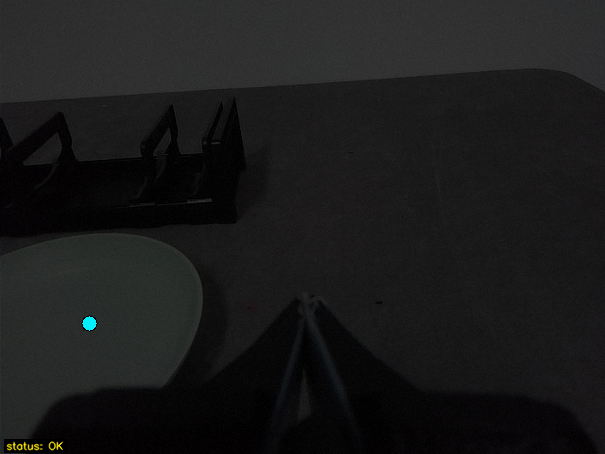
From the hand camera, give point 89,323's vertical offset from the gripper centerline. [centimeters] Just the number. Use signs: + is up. -9.4
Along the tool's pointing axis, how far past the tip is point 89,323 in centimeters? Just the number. 13.1
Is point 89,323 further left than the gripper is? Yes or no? yes
